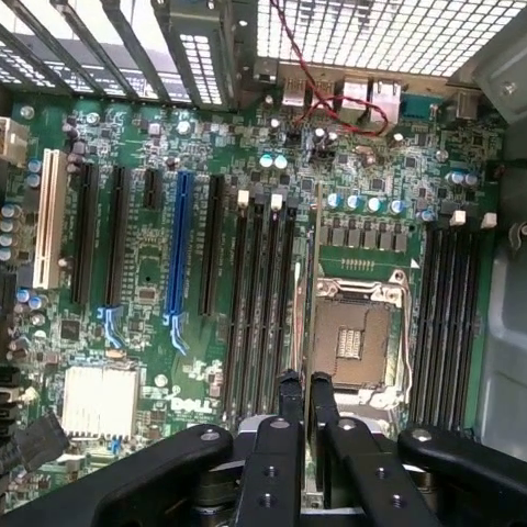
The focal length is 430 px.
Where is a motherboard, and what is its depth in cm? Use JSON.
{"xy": [195, 253], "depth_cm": 28.1}
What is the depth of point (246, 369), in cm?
28.0
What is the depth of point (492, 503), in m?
0.087
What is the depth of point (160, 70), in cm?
22.7
